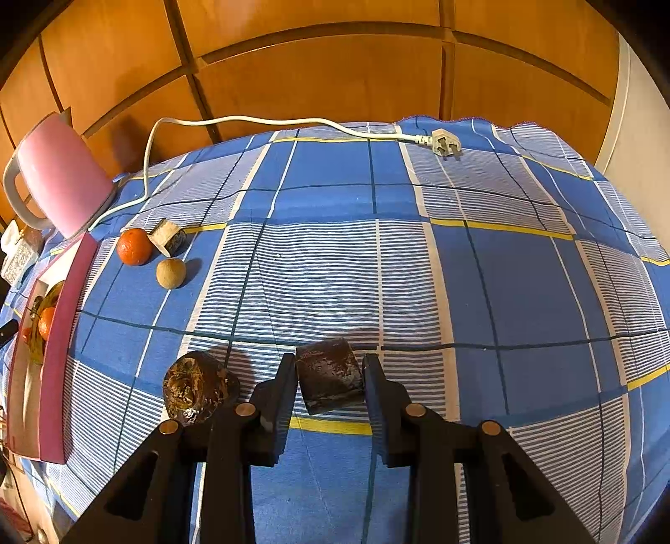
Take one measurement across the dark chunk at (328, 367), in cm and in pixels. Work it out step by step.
Real span ≈ 3.3 cm
Endpoints: (322, 340), (337, 408)
Span in pixels = √((337 − 322)² + (408 − 340)²) = 70 px
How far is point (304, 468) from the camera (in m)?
0.11
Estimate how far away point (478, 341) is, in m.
0.14
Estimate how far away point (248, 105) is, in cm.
31.3
